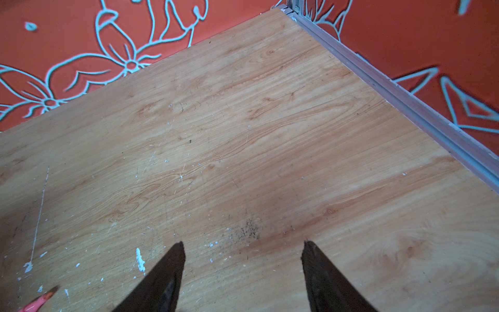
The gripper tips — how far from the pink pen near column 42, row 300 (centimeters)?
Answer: 28.8 cm
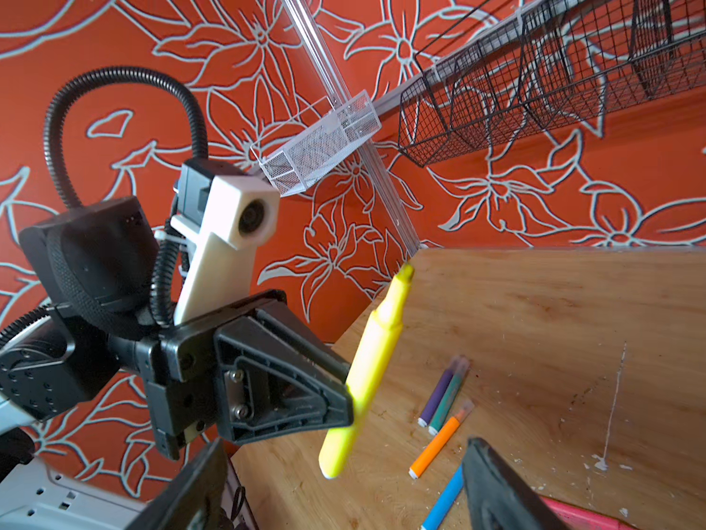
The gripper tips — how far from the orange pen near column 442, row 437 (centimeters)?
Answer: 42.6 cm
